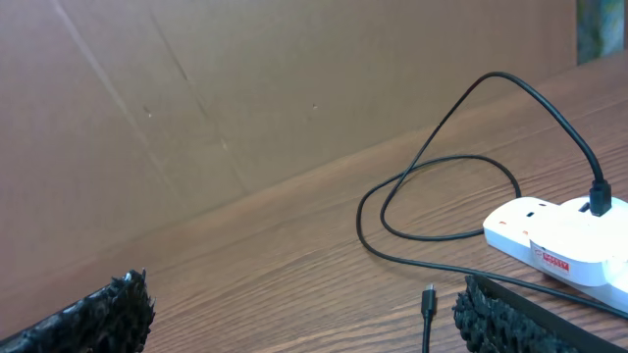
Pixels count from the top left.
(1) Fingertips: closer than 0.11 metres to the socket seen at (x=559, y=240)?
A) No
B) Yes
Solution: A
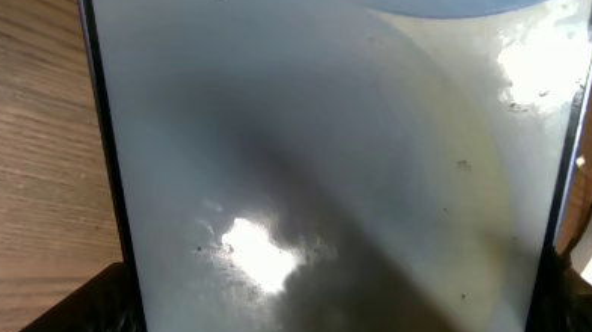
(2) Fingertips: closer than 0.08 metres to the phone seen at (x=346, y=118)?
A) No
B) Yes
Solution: B
